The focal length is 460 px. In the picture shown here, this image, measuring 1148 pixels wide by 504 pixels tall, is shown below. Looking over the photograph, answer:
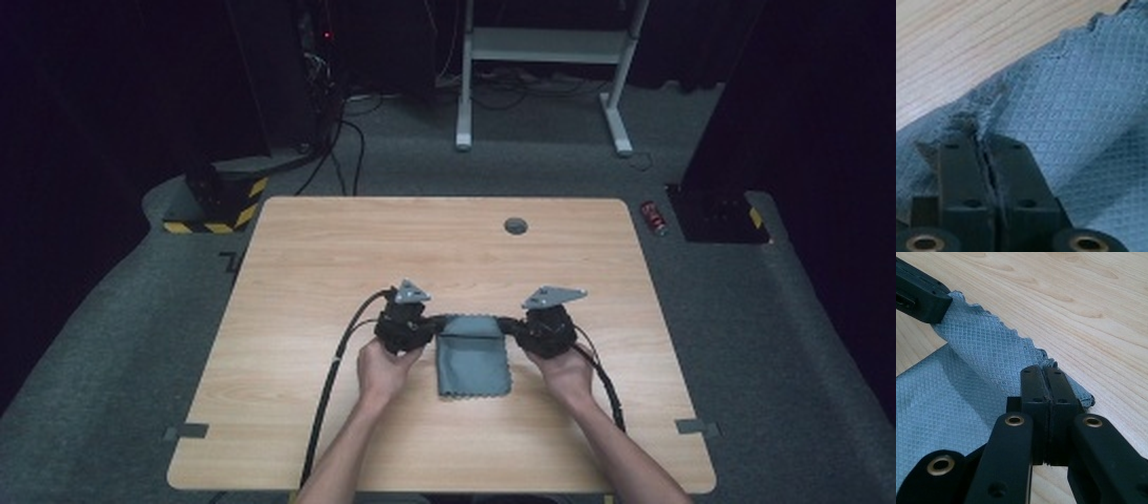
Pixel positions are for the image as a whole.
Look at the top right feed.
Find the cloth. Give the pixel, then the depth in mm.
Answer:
(1107, 85), 134 mm

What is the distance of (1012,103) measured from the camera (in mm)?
115

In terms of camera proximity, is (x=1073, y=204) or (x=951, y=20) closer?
(x=1073, y=204)

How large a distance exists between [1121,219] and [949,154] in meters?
0.089

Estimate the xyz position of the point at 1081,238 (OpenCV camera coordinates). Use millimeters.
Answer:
(9, 18, 75)

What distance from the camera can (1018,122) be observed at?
113 millimetres

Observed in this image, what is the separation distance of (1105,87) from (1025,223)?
6.6 cm

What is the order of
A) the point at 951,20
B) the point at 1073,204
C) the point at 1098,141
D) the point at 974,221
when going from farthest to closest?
the point at 951,20
the point at 1073,204
the point at 1098,141
the point at 974,221

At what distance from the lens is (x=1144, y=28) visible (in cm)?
14.3

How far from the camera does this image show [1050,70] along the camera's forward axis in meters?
0.128

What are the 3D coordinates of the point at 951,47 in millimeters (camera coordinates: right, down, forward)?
(-29, -33, 188)

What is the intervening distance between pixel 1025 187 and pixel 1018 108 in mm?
34

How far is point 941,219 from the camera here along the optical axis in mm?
77

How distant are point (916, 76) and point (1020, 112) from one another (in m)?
0.073

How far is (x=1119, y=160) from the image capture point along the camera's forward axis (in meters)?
0.177

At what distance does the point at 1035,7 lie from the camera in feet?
0.713

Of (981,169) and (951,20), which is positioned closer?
(981,169)

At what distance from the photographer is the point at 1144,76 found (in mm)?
139
